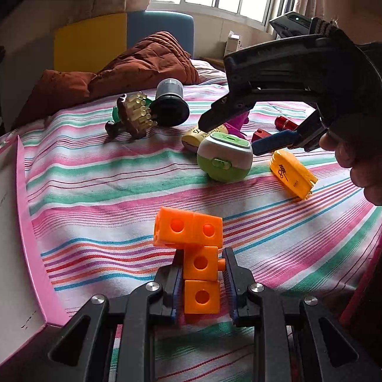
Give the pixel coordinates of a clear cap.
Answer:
(171, 102)

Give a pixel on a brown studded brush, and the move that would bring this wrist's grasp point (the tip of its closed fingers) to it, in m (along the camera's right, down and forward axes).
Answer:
(135, 117), offset (-0.076, -0.134, 0.071)

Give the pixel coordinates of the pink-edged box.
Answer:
(1, 235)

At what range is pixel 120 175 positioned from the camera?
17.5 centimetres

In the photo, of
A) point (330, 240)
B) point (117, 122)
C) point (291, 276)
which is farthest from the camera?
point (117, 122)

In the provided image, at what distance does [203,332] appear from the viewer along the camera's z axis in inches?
3.23

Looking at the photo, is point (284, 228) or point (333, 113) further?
point (284, 228)

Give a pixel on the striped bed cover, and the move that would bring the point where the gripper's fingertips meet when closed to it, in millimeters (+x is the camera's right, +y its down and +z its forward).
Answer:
[101, 182], offset (-98, -55, 39)

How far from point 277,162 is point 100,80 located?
0.40 m

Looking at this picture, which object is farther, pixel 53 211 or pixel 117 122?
pixel 117 122

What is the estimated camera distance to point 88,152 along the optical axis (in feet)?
0.66

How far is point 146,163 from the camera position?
0.639 feet

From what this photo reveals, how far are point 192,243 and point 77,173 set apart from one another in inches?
6.19

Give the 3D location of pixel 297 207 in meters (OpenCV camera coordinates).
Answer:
(0.114, 0.016, 0.169)

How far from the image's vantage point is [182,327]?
0.08m

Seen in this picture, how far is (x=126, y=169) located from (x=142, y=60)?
436mm

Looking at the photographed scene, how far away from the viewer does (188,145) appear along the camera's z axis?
0.702ft

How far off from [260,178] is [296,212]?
0.06 meters

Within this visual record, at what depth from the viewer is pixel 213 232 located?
0.334 ft

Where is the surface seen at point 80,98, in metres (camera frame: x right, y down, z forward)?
(-0.246, -0.209, 0.305)

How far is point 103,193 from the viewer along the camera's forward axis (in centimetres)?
15.7
